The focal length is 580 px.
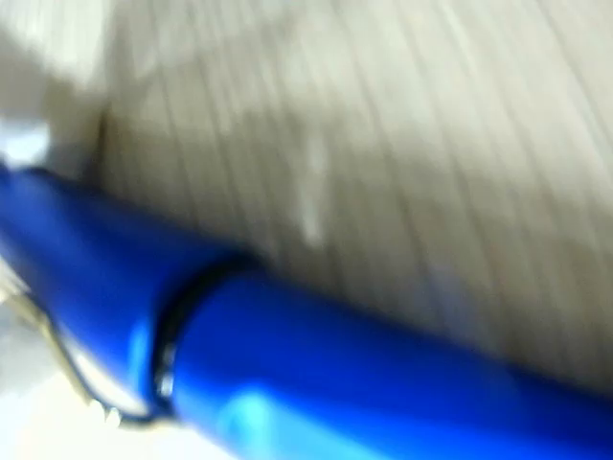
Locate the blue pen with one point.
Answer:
(316, 363)

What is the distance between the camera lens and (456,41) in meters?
0.022

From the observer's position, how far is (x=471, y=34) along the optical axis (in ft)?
0.071

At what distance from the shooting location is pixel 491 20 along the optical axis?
0.021 m

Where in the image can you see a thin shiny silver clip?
[68,369]
